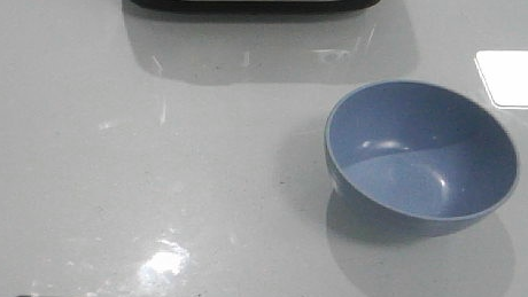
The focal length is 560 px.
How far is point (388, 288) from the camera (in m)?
0.40
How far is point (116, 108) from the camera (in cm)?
50.1
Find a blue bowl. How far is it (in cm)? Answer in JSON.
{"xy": [419, 157], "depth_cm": 45.9}
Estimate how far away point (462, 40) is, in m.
0.56
